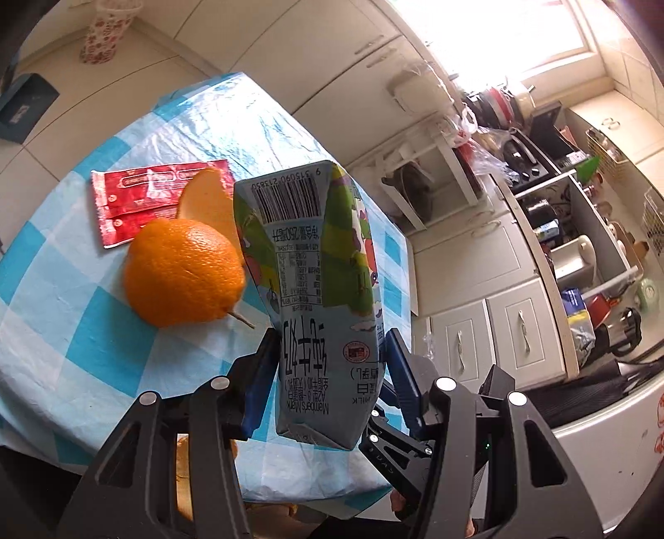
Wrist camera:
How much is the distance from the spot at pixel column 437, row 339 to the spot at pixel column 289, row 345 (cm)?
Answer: Around 84.7 cm, point to point.
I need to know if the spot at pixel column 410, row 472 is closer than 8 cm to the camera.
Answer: No
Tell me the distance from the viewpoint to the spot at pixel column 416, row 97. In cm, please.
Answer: Estimated at 75.1 cm.
